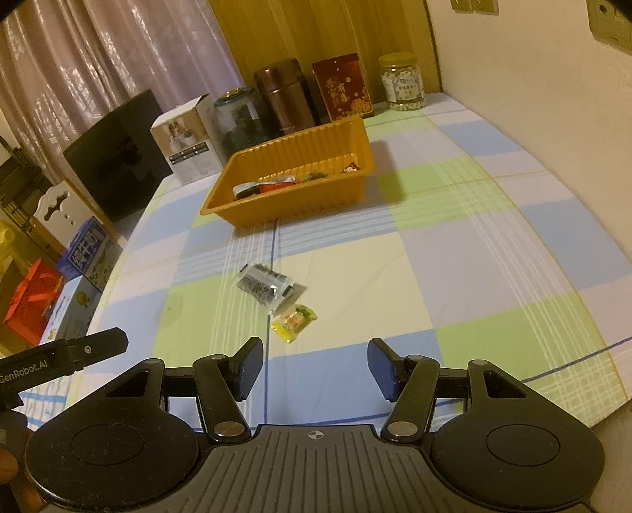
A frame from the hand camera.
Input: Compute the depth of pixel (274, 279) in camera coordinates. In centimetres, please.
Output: 34.4 centimetres.
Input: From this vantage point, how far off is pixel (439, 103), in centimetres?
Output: Its depth is about 60.4 centimetres.
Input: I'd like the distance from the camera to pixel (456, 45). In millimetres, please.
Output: About 467 millimetres.
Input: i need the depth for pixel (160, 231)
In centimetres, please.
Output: About 56.7 centimetres.
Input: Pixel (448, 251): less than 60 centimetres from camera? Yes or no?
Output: Yes
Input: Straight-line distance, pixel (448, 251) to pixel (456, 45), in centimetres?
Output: I'd say 54.1 centimetres.
